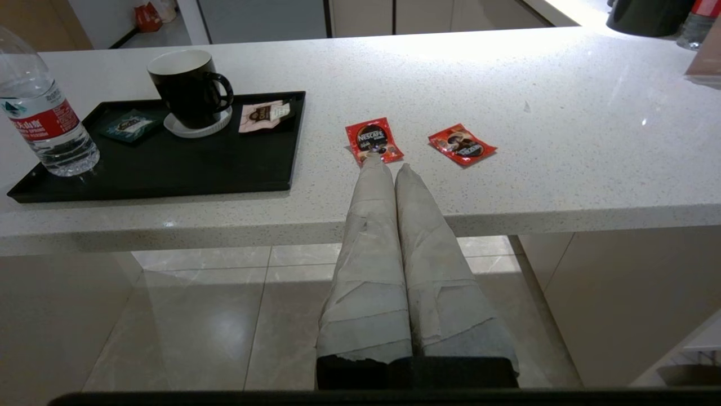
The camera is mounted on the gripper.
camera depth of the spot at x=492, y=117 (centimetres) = 57.5
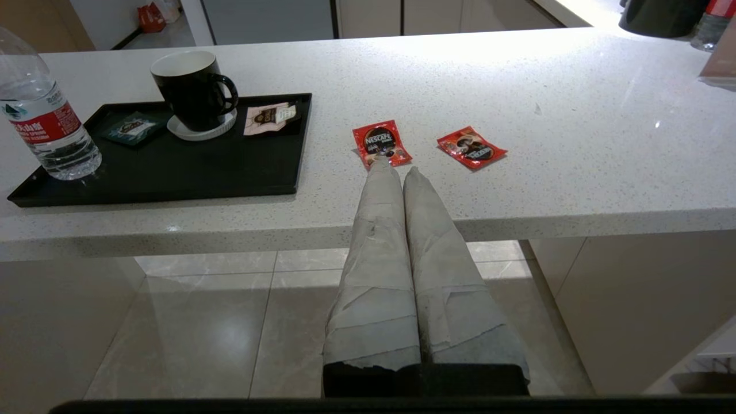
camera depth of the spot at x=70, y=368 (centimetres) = 107.4
